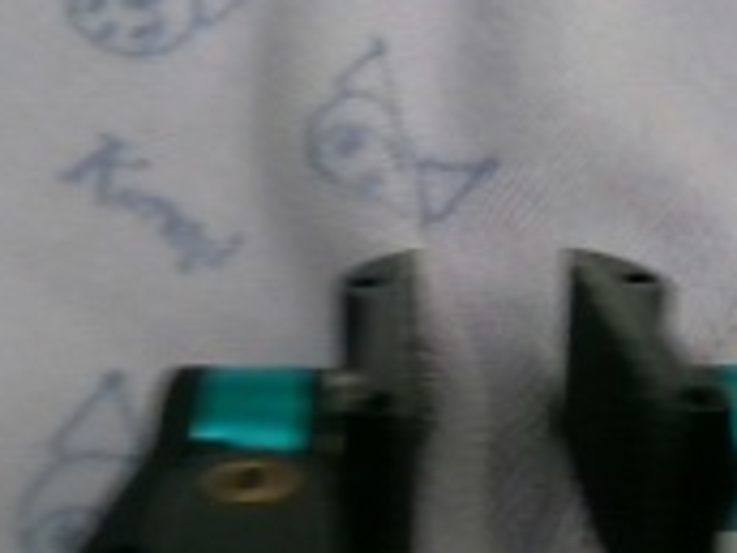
### Report the depth value at pixel (726, 87).
120 mm.

### How far is pixel (640, 23) from where the picture was taken?
133 mm.

### Which has the larger distance to the camera, pixel (280, 259) or pixel (199, 516)?
Pixel (280, 259).

### please estimate depth for pixel (319, 537)
65 mm.

### Find the distance between pixel (319, 537) and pixel (280, 259).
61 mm.

### Give me the range from the camera to pixel (623, 297).
89 mm.

### Pixel (302, 533) is how far from the camera?
65 mm.

